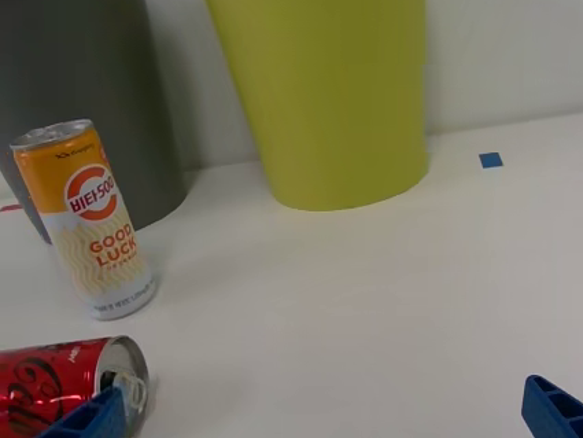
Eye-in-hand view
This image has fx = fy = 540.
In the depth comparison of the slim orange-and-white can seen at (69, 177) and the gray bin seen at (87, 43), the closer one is the slim orange-and-white can.
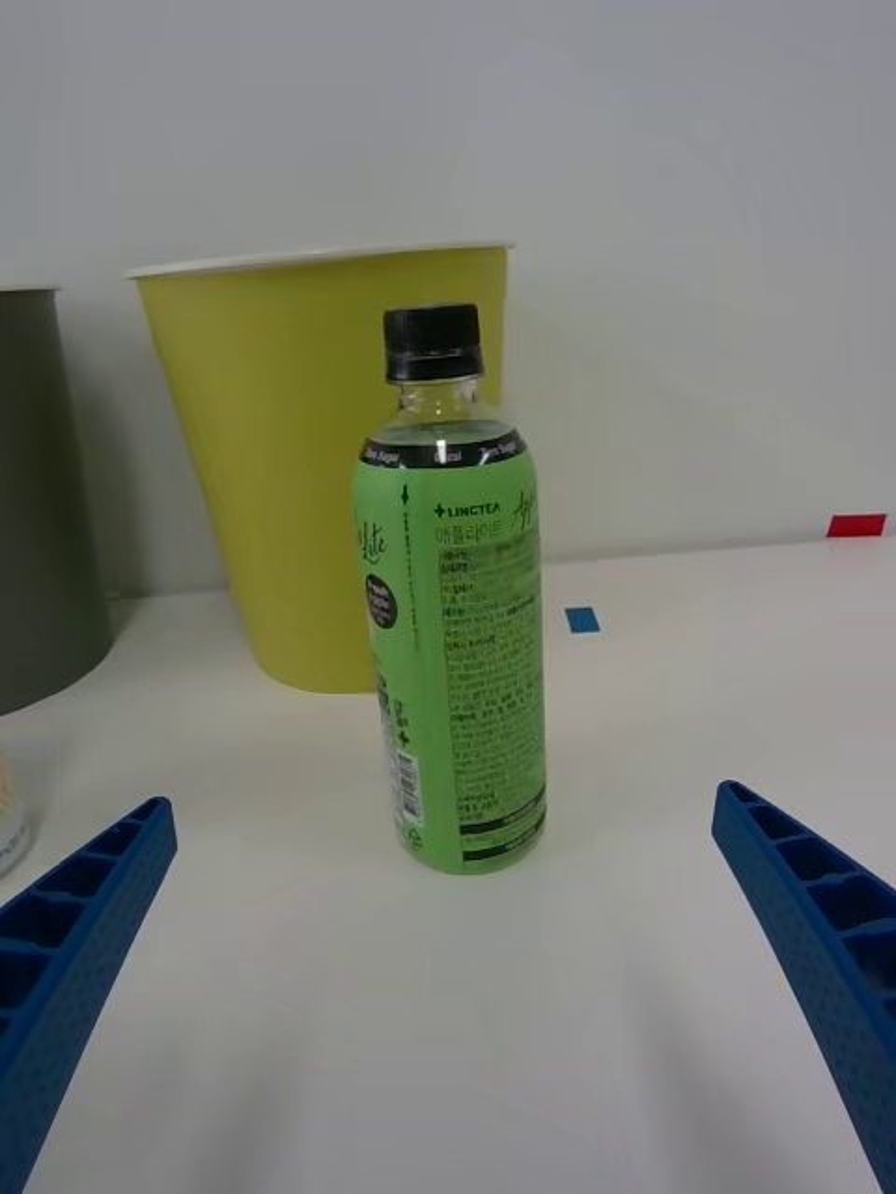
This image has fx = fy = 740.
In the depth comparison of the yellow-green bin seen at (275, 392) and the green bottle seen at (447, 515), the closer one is the green bottle.
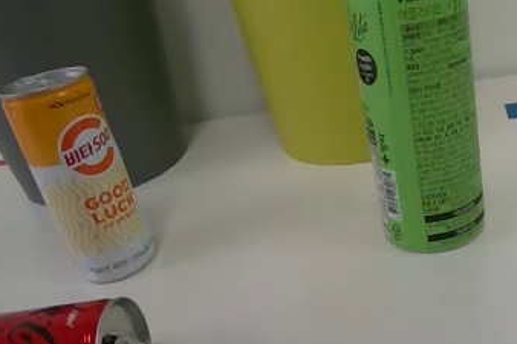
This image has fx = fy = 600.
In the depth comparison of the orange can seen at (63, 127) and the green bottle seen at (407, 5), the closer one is the green bottle.
